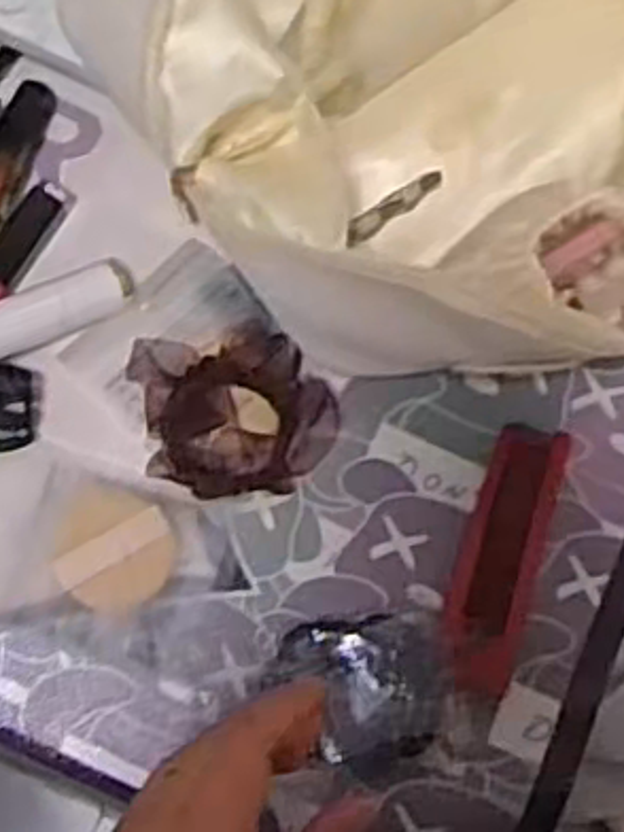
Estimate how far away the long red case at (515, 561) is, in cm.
51.7
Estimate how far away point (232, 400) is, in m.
0.514
